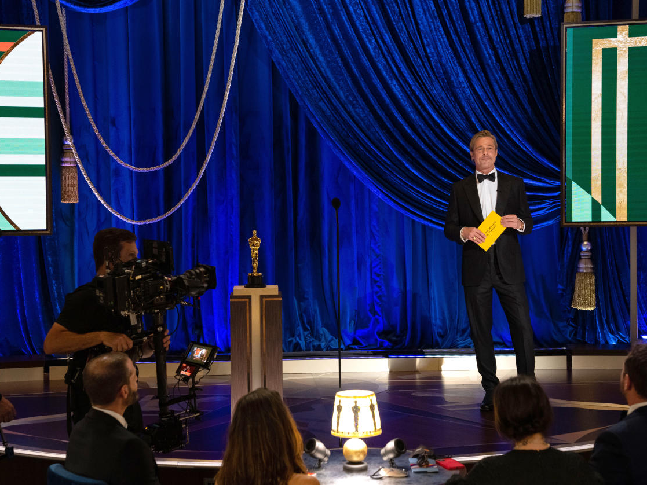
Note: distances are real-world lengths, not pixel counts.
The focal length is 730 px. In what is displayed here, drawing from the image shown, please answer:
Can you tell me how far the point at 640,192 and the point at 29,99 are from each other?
4.28 metres

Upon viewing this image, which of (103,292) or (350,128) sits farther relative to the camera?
(350,128)

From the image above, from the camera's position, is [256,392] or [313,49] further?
[313,49]

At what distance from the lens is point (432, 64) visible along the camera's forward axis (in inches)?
215

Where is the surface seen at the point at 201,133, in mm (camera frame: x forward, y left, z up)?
(5711, 958, 851)

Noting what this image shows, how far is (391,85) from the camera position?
215 inches

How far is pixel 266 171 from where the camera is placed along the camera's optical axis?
5.71 meters

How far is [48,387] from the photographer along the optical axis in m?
5.07

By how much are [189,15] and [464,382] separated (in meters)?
3.45

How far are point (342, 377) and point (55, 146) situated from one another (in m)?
2.81

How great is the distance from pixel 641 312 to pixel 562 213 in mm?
1349

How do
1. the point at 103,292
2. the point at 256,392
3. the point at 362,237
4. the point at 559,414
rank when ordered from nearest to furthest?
1. the point at 256,392
2. the point at 103,292
3. the point at 559,414
4. the point at 362,237

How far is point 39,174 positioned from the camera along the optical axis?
16.6 feet

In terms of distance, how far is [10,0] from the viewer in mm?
5596

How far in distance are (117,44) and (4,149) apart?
126 centimetres

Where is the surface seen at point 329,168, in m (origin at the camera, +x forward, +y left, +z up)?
(5.80, -0.05, 0.59)

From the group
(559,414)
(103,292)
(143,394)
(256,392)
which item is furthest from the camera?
(143,394)

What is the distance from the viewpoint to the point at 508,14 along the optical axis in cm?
545

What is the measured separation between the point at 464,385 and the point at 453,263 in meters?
1.20

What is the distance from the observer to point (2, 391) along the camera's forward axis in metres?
4.95

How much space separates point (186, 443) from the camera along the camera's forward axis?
3.52m

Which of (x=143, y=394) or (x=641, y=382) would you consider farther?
(x=143, y=394)

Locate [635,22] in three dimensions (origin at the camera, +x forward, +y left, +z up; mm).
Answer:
(4982, -2146, 1514)
